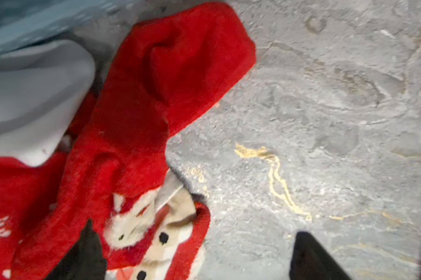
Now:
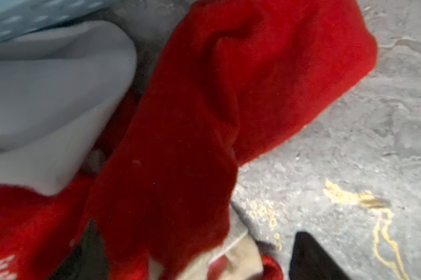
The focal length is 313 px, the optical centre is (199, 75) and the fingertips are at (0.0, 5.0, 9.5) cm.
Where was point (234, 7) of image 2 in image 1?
[162, 26]
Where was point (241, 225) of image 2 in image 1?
[178, 181]
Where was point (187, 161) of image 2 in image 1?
[136, 128]
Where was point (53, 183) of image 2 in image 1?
[40, 155]
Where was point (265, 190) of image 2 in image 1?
[194, 155]
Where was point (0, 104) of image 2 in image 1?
out of view
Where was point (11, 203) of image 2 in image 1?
[6, 175]
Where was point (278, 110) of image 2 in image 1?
[196, 94]
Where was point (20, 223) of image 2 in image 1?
[13, 190]
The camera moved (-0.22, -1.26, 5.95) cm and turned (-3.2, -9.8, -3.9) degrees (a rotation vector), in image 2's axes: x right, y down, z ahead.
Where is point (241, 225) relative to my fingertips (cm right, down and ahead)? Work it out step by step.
In image 1: (178, 181)
Lens distortion: small
Without the rotation = (178, 181) rotated by (3.2, 9.8, 3.9) degrees = (225, 162)
Shift in y = 162 - 225 = -63 px
Pixels from centre = 162 - 75 = 87 px
Depth = (focal length * move down - pixels from centre * move ahead) / shift = (313 * (-1.26) - 87 * 5.95) / (-63) = (-394.38 - 517.65) / (-63) = -912.03 / (-63) = 14.5 cm
Right of the camera: about 2.0 cm
Down from the camera: about 6.5 cm
Offset = (right, down, depth) - fingertips = (2.0, 6.5, 14.5) - (0.0, 5.0, 9.5) = (2.0, 1.5, 5.0) cm
Between the fingers? no
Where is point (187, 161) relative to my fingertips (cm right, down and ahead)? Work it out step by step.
In image 1: (136, 128)
Lens distortion: small
Without the rotation = (136, 128) rotated by (3.2, 9.8, 3.9) degrees = (188, 107)
Shift in y = 107 - 161 = -54 px
Pixels from centre = 107 - 75 = 32 px
Depth = (focal length * move down - pixels from centre * move ahead) / shift = (313 * (-1.26) - 32 * 5.95) / (-54) = (-394.38 - 190.4) / (-54) = -584.78 / (-54) = 10.8 cm
Right of the camera: about -0.4 cm
Down from the camera: about 2.8 cm
Offset = (right, down, depth) - fingertips = (-0.4, 2.8, 10.8) - (0.0, 5.0, 9.5) = (-0.4, -2.2, 1.3) cm
Between the fingers? no
